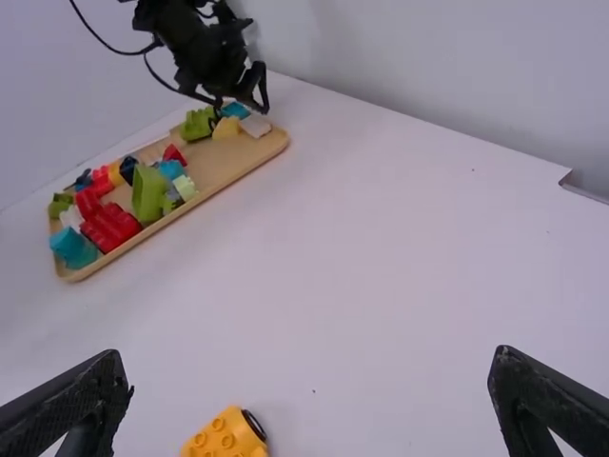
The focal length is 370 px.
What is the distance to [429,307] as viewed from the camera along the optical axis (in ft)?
1.038

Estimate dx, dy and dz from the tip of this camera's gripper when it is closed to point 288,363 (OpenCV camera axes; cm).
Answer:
(-1.5, 7.6, 22.3)

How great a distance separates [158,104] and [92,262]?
42.0cm

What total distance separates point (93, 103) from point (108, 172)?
0.611 ft

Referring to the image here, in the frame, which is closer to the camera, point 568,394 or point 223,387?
point 568,394

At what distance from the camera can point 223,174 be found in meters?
0.558

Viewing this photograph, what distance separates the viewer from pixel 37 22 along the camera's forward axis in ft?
1.988

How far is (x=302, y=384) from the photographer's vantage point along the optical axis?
11.89 inches

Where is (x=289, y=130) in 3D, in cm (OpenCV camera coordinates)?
(-2.6, -16.4, 60.1)

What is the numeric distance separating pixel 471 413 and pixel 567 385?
21.5cm

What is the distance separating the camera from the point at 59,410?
0.233 feet

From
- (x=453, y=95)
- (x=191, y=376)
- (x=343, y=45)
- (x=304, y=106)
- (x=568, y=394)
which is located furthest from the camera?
(x=304, y=106)

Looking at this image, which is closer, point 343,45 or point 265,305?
point 265,305

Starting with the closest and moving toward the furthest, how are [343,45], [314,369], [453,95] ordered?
[314,369], [453,95], [343,45]

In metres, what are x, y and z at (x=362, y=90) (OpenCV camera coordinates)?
(0.094, -0.237, 0.622)

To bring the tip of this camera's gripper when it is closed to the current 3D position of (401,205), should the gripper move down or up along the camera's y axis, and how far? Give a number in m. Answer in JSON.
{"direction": "up", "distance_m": 0.065}

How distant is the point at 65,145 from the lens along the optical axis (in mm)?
704

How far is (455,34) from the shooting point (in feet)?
1.399

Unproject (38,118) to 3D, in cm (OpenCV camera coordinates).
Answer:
(-47.8, -20.5, 66.1)

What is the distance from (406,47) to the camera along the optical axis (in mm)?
495

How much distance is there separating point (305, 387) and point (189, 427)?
0.333 feet

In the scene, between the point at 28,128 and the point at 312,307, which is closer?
the point at 312,307

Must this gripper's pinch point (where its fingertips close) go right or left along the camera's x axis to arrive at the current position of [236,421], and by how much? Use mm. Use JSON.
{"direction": "left", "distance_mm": 51}

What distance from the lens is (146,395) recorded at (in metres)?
0.336

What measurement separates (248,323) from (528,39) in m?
0.391

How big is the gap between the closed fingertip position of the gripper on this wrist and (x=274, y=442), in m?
0.220

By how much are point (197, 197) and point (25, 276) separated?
10.83 inches
